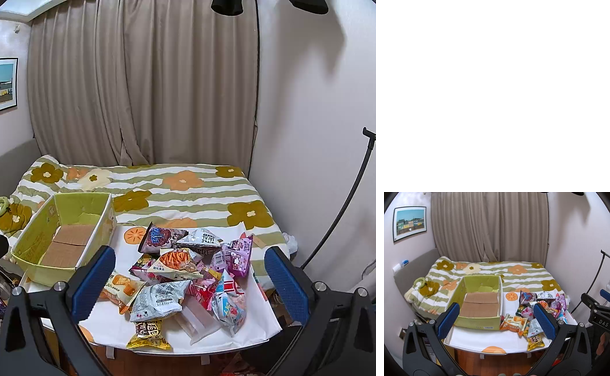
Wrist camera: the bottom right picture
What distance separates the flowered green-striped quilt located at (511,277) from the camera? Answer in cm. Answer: 120.8cm.
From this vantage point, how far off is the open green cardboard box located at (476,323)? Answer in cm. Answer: 35.1cm.
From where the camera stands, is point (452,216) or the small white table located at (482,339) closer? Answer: The small white table located at (482,339).
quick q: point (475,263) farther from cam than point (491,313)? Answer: Yes.
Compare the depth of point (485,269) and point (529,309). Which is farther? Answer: Point (485,269).
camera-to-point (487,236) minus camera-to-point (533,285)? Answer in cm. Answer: 32.1cm.
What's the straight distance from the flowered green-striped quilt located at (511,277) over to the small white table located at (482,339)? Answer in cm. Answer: 96.4cm.
